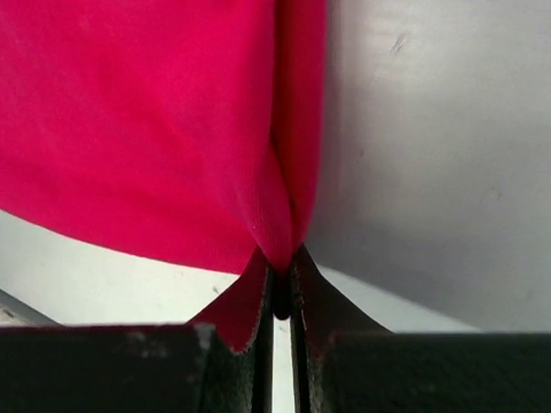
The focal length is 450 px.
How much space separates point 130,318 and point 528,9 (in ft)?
0.768

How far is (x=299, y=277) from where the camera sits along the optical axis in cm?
11.2

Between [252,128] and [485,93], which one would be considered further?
[252,128]

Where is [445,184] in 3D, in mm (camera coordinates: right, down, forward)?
(42, -5, 111)

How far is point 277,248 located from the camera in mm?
127

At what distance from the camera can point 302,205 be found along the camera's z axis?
0.127 metres

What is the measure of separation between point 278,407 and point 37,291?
0.604 ft

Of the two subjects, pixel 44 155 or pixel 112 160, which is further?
pixel 44 155

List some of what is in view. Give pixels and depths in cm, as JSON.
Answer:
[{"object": "red fabric", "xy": [109, 77], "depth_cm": 14.3}]

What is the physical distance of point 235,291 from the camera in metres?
0.103

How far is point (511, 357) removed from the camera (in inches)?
1.29

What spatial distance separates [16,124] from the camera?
18.8 centimetres

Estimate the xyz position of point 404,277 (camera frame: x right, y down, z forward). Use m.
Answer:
(0.039, 0.021, 0.134)

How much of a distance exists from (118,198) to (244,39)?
0.099 m

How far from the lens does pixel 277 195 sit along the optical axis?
0.404 feet

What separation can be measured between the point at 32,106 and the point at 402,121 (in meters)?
0.143

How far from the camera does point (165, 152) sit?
0.149 m

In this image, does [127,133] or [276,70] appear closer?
[276,70]
